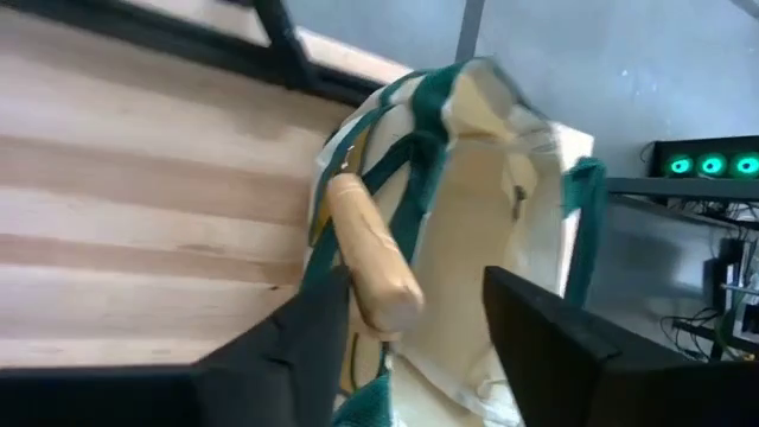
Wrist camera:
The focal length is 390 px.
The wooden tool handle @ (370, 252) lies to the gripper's left.
